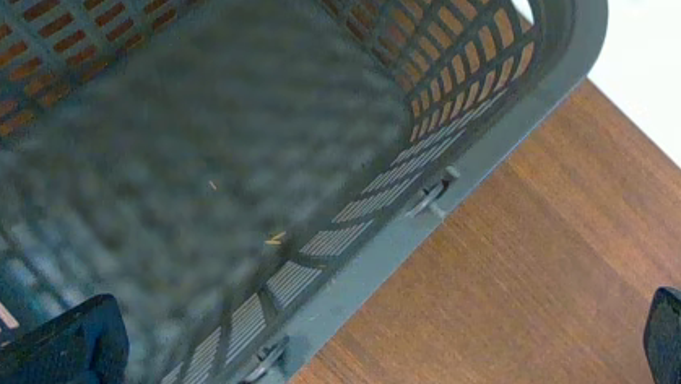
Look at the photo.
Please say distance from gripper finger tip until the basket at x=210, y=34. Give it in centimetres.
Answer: 44.7 cm.
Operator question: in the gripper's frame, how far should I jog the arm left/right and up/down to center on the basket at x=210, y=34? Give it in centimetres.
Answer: 16.8 cm to the left, 6.1 cm down.
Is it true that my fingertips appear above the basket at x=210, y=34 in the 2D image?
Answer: No.
